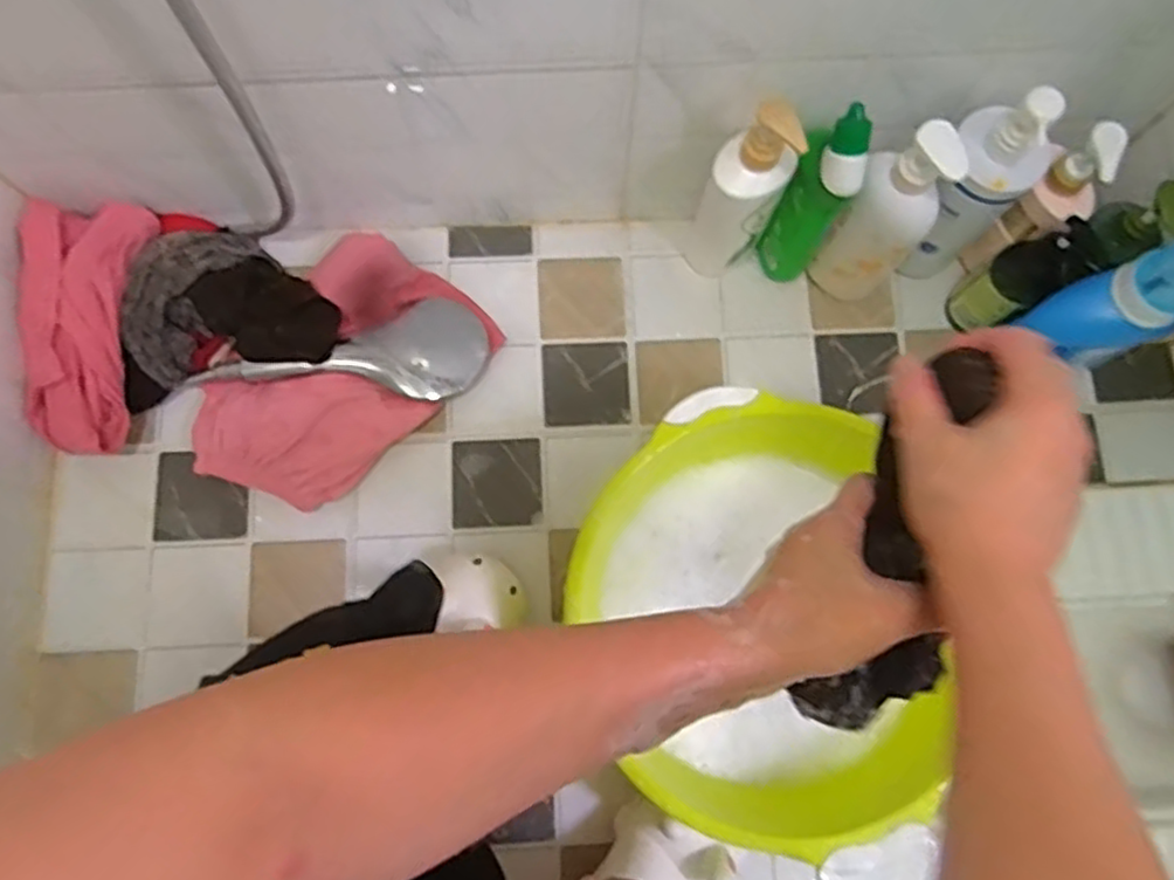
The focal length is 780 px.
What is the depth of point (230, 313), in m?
0.741
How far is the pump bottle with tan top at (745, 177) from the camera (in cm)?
75.4
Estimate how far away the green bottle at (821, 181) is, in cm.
75.1
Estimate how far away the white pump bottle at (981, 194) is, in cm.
74.2
